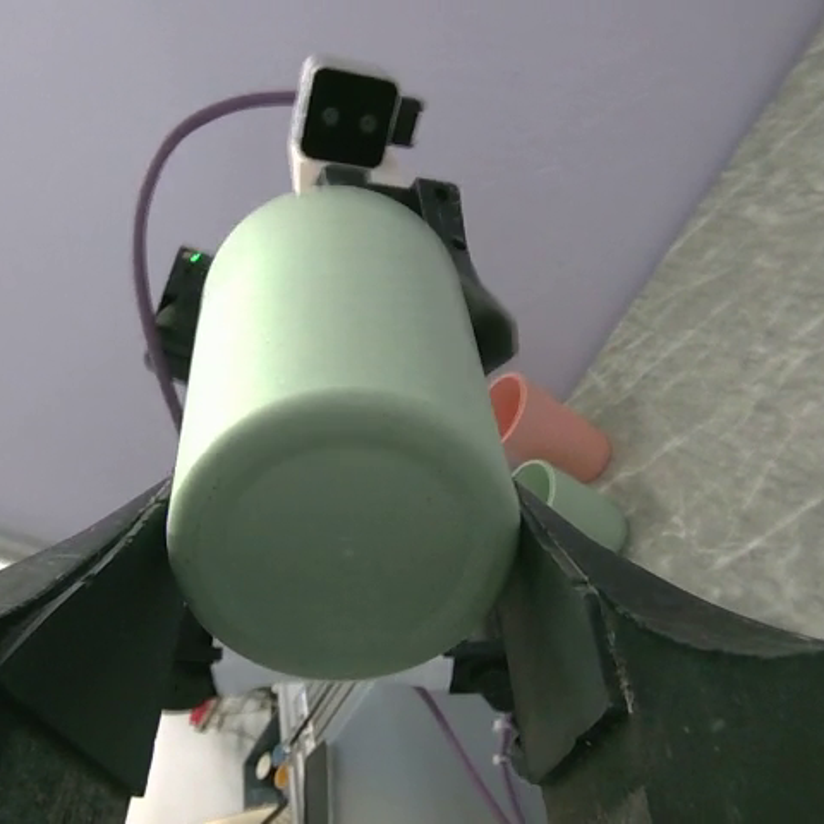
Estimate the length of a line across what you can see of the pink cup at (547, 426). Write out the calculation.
Actual size ≈ 8.0 cm
Endpoints: (520, 465), (564, 403)
Apparent size = sqrt((564 - 520)^2 + (465 - 403)^2) = 76 px
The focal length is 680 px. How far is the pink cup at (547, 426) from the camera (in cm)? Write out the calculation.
Depth = focal length * actual size / apparent size = 680 * 8.0 / 76 = 71.6 cm
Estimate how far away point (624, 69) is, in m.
0.689
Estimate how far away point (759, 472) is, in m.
0.542
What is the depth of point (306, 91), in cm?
30.0
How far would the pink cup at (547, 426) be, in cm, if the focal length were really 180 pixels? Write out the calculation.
Depth = focal length * actual size / apparent size = 180 * 8.0 / 76 = 18.9 cm
